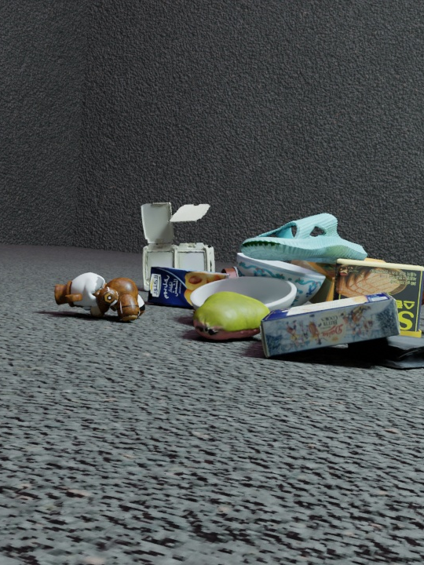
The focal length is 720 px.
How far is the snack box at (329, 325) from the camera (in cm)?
81.9
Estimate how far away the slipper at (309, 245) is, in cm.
110.4
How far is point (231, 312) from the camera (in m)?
0.86
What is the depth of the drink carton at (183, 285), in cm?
119.7
